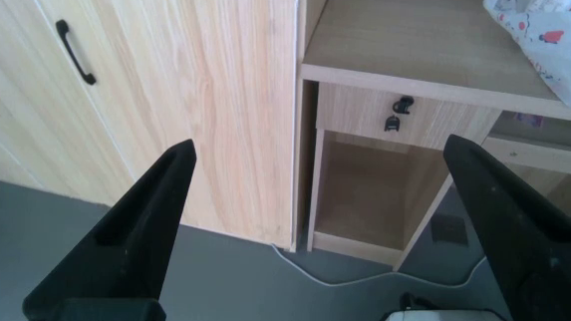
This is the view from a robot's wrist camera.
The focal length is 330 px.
Operator: Let me know the depth of the open cubby @ (369, 192). Use millimeters. Just the number.
Robot: 977
Operator: Depth-wise, the spot at pixel (511, 214) or the bag @ (557, 27): which comes first?
Robot: spot at pixel (511, 214)
Operator: What's the z-distance of the spot at pixel (309, 168) from the camera, in millimeters? Just the number.
Robot: 756
Operator: The spot at pixel (568, 158) or the spot at pixel (39, 273), farther from camera?
Robot: spot at pixel (39, 273)
Operator: From where this photo was taken, how far away is the spot at pixel (213, 174), in millimeters? Just the number.
Robot: 736
Operator: Let me know the depth of the spot at pixel (563, 102). Use millimeters. Just the number.
Robot: 437
Operator: Under 200 mm from the camera, the spot at pixel (149, 239)?
Robot: yes
Operator: Say how far the spot at pixel (149, 239) is from the bag @ (557, 27). Use millimeters. Just the number.
Robot: 536
